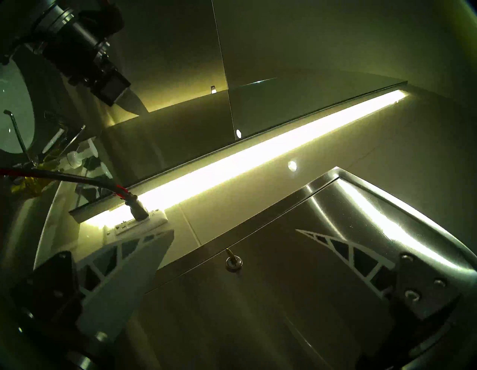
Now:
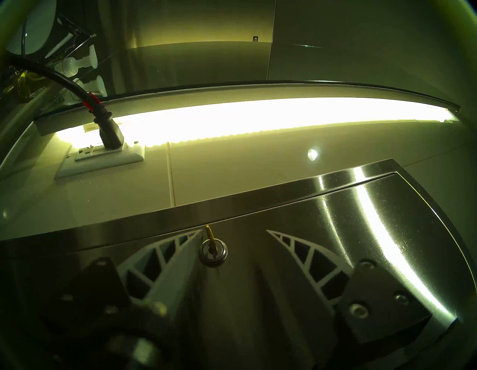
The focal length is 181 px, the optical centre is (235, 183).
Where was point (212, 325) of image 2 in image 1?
[246, 301]
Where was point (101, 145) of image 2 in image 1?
[132, 219]
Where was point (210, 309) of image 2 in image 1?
[242, 294]
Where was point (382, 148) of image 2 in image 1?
[330, 159]
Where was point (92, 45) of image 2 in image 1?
[89, 139]
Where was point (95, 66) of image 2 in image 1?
[96, 155]
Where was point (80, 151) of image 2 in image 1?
[117, 227]
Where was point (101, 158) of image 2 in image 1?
[136, 228]
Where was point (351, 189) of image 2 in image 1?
[309, 199]
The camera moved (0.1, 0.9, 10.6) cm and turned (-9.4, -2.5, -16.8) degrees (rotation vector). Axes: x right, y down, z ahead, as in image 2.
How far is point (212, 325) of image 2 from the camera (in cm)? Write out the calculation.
Match in image 1: (246, 301)
Lens distortion: too large to triangulate
Depth by eye ~ 10.6 cm
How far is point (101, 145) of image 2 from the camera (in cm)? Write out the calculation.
Match in image 1: (132, 219)
Lens distortion: too large to triangulate
Depth by eye ~ 23.0 cm
